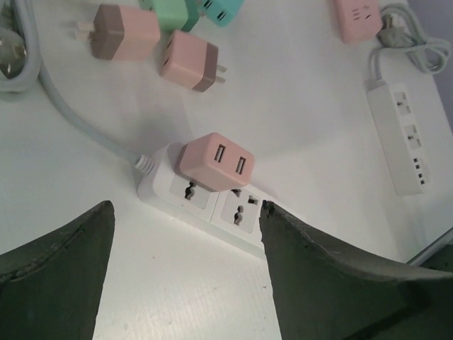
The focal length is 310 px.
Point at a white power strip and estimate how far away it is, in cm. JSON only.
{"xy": [393, 112], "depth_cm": 41.5}
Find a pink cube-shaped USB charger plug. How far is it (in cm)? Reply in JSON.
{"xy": [216, 163], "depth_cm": 19.7}
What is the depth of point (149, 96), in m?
0.27
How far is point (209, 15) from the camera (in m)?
0.32
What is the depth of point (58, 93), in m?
0.23
